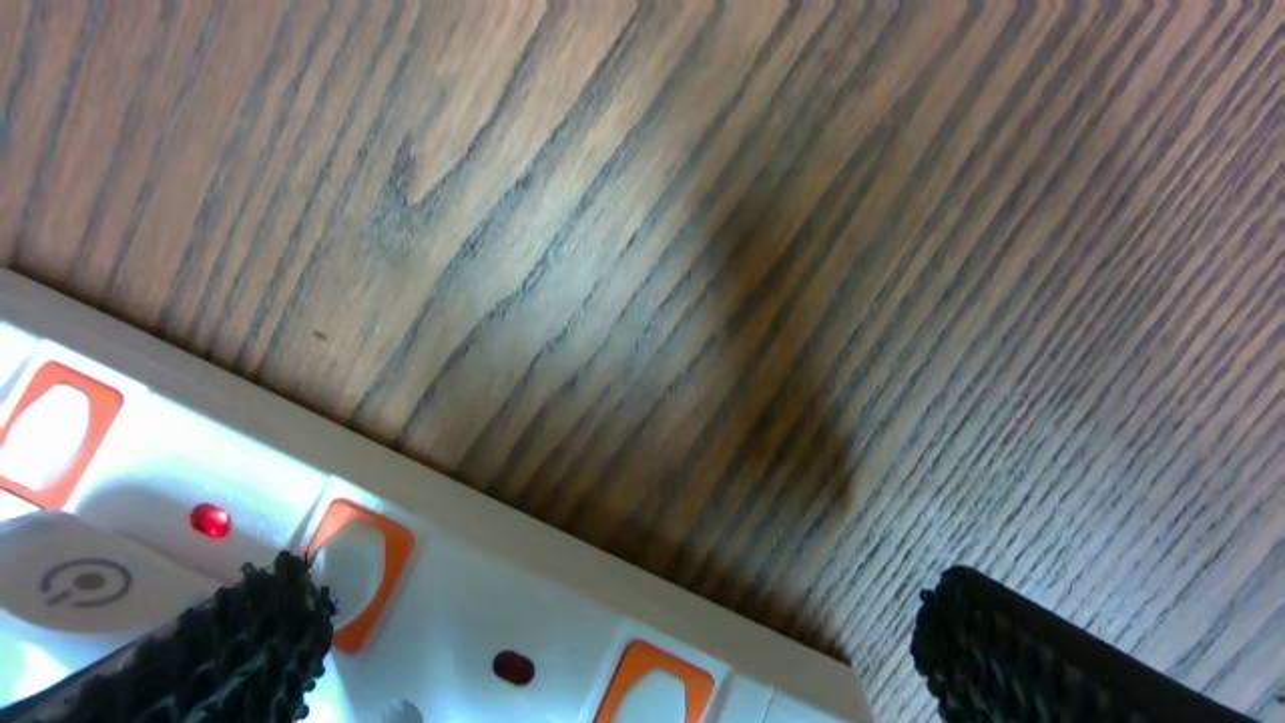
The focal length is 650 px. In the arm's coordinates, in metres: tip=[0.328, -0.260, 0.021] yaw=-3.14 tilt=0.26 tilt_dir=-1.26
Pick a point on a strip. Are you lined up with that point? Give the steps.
Strip: pixel (464, 605)
Spot straight below the gripper: (648, 516)
Offset right in the picture ≈ -0.028 m
Offset up in the picture ≈ -0.007 m
Picture right, in the arm's axes = (cos(yaw), sin(yaw)) = (cos(-3.14), sin(-3.14)) = (-1.000, -0.002)
Picture up, in the arm's axes = (-sin(yaw), cos(yaw)) = (0.002, -1.000)
Move = offset right · picture right + offset up · picture up = -0.028 · (-1.000, -0.002) + (-0.007) · (0.002, -1.000) = (0.028, 0.007) m
New position = tip + move = (0.328, -0.260) + (0.028, 0.007) = (0.356, -0.253) m
Length of the move = √(0.028² + 0.007²) = 0.029 m
Lined up (within 0.02 m)? 0.029 ≥ 0.02, so no
